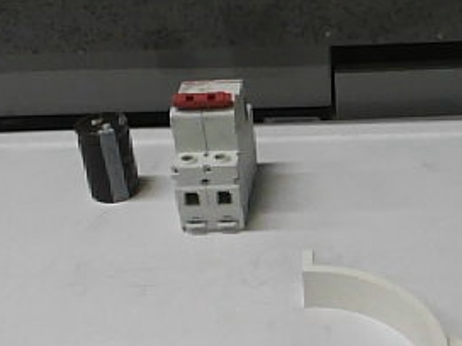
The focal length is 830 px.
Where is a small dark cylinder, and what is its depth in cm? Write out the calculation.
Position in the image: (106, 146)
Endpoints: (98, 114), (118, 201)
Span in the image = √((118 - 98)² + (201 - 114)²) = 89 px
Real span ≈ 5.2 cm
Distance from the camera = focal length · real span / span in the image = 830 · 5.2 / 89 = 48.5 cm
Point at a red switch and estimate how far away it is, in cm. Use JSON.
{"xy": [185, 99], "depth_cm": 43.9}
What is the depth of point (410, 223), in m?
0.455
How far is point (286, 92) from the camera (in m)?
0.565
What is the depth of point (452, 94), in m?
0.560
